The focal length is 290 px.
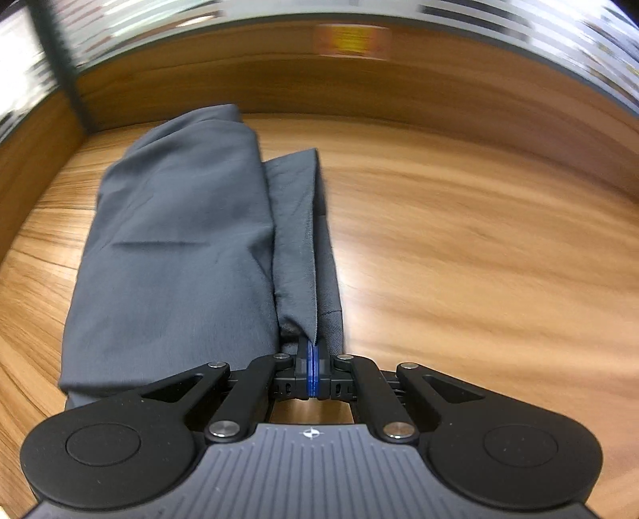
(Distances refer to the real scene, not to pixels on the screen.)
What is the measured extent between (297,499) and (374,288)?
17.2 centimetres

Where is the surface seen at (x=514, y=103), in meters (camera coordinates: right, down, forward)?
(0.224, -0.192, 0.236)

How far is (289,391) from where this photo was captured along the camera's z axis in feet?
0.319

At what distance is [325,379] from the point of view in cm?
9.8

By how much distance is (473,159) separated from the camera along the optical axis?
0.866 ft

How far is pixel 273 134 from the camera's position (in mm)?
306

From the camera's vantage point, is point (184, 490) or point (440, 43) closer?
point (184, 490)

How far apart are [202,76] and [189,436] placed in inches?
15.00

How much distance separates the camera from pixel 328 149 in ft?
0.924

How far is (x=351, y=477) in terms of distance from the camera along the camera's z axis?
0.044m

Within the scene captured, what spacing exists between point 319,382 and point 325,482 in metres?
0.056

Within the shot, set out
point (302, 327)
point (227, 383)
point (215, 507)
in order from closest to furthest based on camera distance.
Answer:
point (215, 507), point (227, 383), point (302, 327)

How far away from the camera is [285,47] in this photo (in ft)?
0.832

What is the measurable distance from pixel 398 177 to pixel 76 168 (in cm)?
43.1

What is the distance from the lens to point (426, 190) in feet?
0.802

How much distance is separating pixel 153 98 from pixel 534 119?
1.576 ft

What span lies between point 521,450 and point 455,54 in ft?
1.095

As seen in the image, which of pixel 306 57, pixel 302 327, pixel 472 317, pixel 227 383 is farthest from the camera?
pixel 306 57

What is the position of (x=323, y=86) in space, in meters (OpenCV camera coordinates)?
(0.011, -0.212, 0.288)

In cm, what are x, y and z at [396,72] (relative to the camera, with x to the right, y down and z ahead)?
(8.8, -21.5, 25.6)

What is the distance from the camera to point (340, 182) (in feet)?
0.843

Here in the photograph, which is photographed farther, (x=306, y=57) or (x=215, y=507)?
(x=306, y=57)

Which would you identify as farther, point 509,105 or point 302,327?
point 509,105
